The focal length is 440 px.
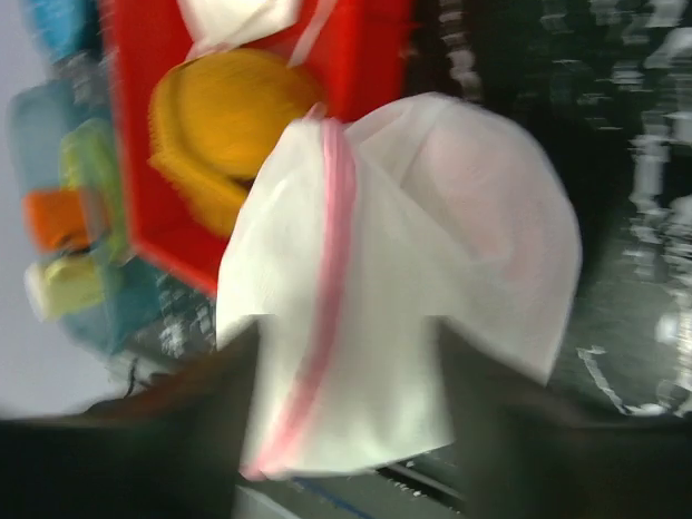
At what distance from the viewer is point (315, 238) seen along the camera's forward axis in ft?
0.47

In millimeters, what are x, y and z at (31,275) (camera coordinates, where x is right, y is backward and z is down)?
(-456, -631, 23)

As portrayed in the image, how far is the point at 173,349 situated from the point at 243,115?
0.45m

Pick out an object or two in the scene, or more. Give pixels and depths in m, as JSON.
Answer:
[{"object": "bag", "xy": [437, 251], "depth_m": 0.154}]

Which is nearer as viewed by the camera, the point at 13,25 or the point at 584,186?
the point at 584,186

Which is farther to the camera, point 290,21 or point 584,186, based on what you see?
point 290,21

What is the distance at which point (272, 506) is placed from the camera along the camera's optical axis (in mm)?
558

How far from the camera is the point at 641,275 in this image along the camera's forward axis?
0.23 m

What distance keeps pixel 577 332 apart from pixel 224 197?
0.26m

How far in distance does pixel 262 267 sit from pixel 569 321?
0.20m

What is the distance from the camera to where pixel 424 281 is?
151 mm

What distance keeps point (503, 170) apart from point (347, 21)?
4.71 inches

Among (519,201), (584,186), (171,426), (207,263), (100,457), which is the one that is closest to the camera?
(100,457)

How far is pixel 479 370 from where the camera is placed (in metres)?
0.10

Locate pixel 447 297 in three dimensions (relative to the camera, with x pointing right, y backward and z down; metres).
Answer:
(0.036, -0.154, 0.014)

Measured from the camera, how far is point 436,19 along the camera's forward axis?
0.915ft

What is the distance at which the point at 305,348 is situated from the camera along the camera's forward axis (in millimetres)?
143

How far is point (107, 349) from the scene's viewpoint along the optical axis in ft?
1.91
